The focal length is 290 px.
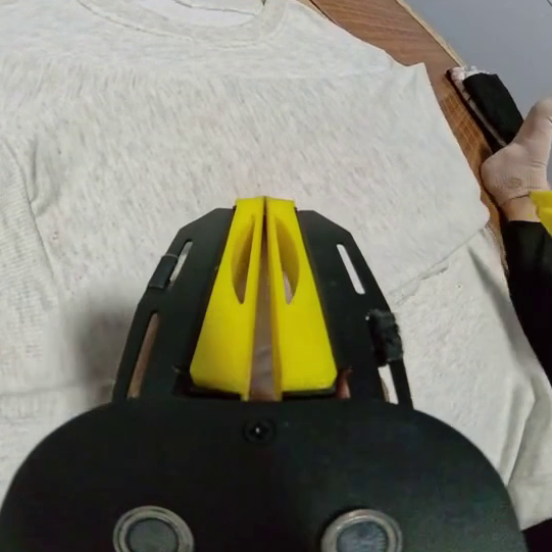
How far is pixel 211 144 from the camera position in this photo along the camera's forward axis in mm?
196

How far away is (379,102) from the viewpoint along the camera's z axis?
30.9 centimetres

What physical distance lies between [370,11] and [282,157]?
2.140 ft

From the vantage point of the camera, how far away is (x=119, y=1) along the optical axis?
0.580 ft

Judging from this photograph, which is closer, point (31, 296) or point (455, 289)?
point (31, 296)

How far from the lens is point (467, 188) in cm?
35.3

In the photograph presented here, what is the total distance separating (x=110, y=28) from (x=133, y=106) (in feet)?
0.356

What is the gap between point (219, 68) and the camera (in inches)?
8.49

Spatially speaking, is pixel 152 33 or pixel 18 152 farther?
pixel 152 33

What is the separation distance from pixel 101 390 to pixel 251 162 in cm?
18.4

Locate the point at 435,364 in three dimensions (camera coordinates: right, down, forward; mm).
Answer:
(161, 97, 270)

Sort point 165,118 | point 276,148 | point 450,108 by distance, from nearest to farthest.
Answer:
point 165,118 < point 276,148 < point 450,108

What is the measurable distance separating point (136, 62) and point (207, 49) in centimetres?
7.8

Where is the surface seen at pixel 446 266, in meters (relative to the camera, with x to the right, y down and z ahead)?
(0.203, -0.003, 0.313)

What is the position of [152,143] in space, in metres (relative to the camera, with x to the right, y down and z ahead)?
(-0.087, -0.090, 0.174)

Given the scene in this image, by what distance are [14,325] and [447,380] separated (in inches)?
14.32

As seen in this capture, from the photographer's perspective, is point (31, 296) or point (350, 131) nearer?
point (31, 296)

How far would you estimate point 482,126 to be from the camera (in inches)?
23.39

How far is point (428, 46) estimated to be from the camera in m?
0.629

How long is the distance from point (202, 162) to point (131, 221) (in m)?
0.068

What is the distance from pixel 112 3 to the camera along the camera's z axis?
17.2 centimetres

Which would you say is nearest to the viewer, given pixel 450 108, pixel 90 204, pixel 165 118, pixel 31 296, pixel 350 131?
pixel 31 296

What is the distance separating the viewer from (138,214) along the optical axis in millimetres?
163
